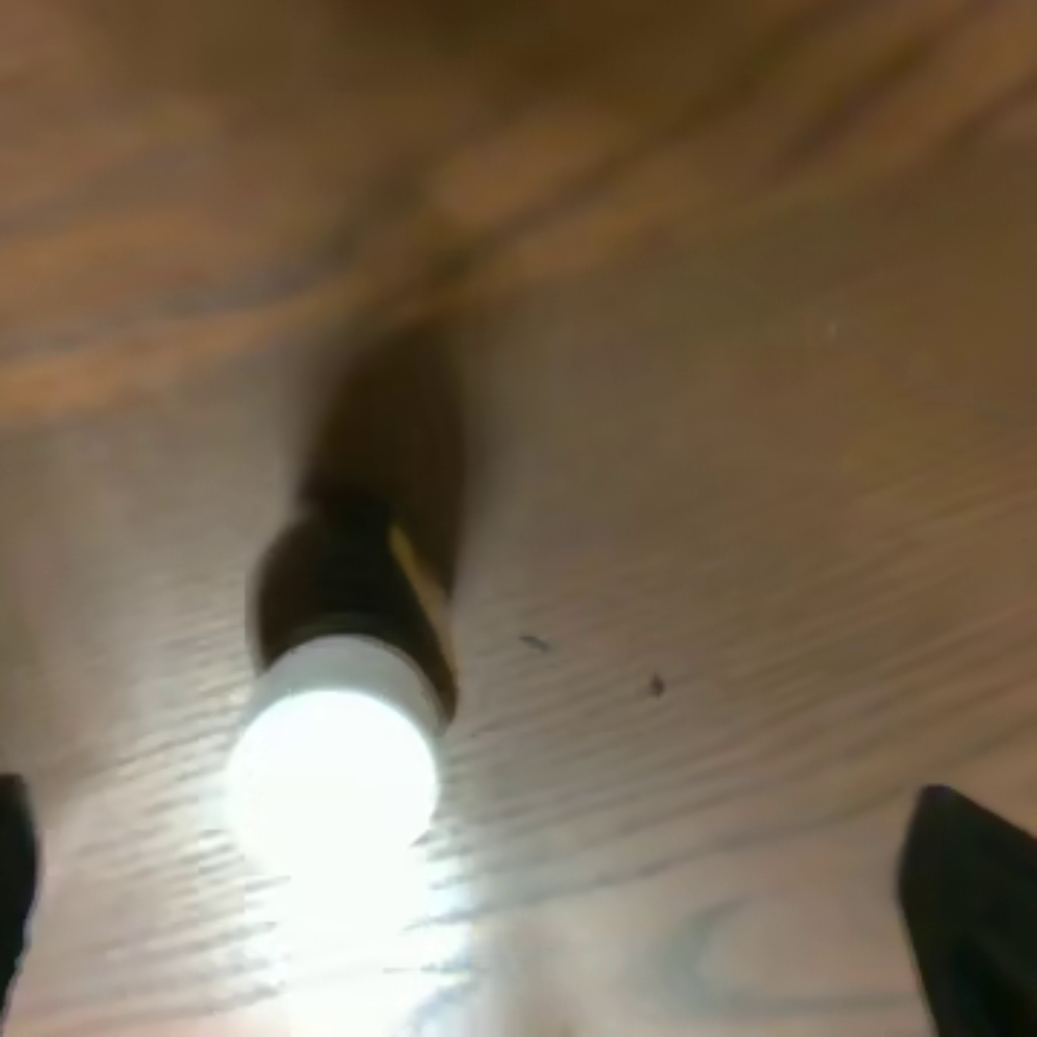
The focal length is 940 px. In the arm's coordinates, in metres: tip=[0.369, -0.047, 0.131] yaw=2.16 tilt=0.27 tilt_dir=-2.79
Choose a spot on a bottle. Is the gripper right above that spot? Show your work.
Bottle: at (338, 724)
Where the gripper would land: (449, 719)
Offset right in the image ~ -0.015 m
Offset up in the image ~ 0.001 m
Image right, in the arm's axes = (cos(yaw), sin(yaw)) = (cos(2.16), sin(2.16)) = (-0.556, 0.831)
Image up, in the arm's axes = (-sin(yaw), cos(yaw)) = (-0.831, -0.556)
Move = offset right * image right + offset up * image up = -0.015 * (-0.556, 0.831) + 0.001 * (-0.831, -0.556) = (0.008, -0.013) m
New position = tip + move = (0.369, -0.047) + (0.008, -0.013) = (0.377, -0.060) m
Distance to move = sqrt(0.008**2 + (-0.013)**2) = 0.015 m
Lined up (within 0.02 m)? 0.015 < 0.02, so yes
